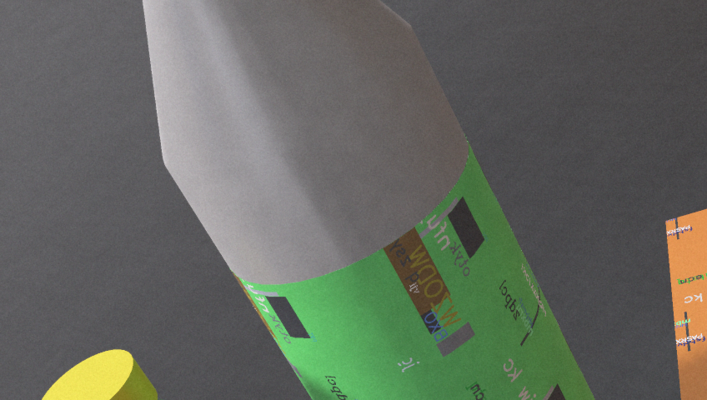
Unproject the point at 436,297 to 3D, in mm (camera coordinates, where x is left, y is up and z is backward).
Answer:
(-22, -25, -318)

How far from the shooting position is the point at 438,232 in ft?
1.03

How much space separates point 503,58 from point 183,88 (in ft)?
1.56

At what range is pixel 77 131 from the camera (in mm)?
1037

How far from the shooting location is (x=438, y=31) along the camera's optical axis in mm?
844

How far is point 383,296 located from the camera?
0.31 metres

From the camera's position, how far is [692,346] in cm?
43.3

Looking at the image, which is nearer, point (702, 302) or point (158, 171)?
point (702, 302)

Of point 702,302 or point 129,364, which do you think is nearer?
point 129,364

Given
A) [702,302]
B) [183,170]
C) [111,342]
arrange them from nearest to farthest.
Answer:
[183,170], [702,302], [111,342]

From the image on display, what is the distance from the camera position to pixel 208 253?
717 mm

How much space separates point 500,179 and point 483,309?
308 mm

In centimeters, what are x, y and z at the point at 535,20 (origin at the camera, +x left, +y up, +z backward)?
(-11.7, 11.6, -78.1)

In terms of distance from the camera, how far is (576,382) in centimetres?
36.2

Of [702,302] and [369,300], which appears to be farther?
[702,302]

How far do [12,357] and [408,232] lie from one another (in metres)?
0.47

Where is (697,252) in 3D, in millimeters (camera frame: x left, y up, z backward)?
(-135, -20, -476)

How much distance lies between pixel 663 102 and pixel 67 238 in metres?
0.43

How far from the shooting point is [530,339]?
34.1 cm

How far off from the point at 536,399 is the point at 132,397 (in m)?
0.11

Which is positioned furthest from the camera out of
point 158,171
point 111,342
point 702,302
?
point 158,171

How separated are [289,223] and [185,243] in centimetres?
44.9

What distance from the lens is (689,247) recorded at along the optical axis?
1.579 feet
